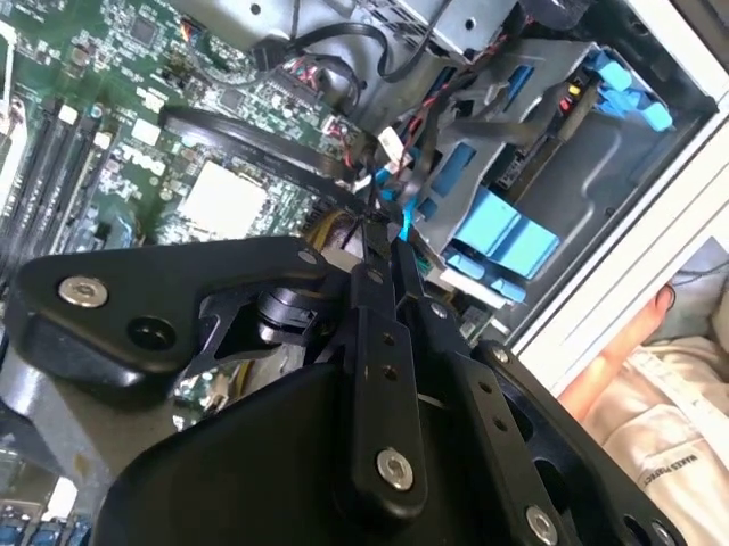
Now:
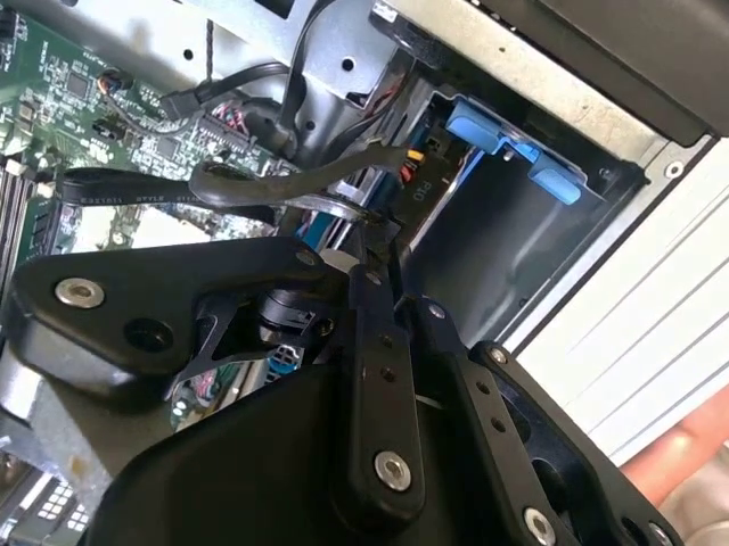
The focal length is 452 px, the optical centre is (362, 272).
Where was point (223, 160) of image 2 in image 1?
[288, 114]
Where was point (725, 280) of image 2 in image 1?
[651, 219]
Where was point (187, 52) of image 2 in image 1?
[254, 7]
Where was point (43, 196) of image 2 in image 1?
[100, 147]
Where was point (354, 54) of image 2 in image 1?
[476, 15]
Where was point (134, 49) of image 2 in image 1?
out of view
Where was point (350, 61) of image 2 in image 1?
[471, 22]
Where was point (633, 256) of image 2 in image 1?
hidden
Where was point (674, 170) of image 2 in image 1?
out of view
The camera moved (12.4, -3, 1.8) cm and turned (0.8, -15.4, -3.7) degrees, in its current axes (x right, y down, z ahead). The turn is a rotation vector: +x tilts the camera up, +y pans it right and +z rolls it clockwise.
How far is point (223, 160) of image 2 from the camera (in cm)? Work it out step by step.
Same point in image 1: (288, 114)
Lens distortion: small
With the camera's turn undone = (288, 114) rotated by (-0.8, 15.4, 3.7) degrees = (420, 121)
Shift in x = 420 - 223 = 197 px
Pixels from centre = 420 - 362 = 58 px
Depth = (focal length · move right - pixels from centre · move ahead) / shift = (452 · 12.4 - 58 · 1.8) / 197 = (5604.8 - 104.4) / 197 = 5500.4 / 197 = 27.9 cm
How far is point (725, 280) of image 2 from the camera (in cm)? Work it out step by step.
Same point in image 1: (651, 219)
Lens distortion: small
With the camera's turn undone = (651, 219) rotated by (-0.8, 15.4, 3.7) degrees = (867, 241)
Shift in x = 867 - 725 = 142 px
Pixels from centre = 867 - 362 = 505 px
Depth = (focal length · move right - pixels from centre · move ahead) / shift = (452 · 12.4 - 505 · 1.8) / 142 = (5604.8 - 909) / 142 = 4695.8 / 142 = 33.1 cm
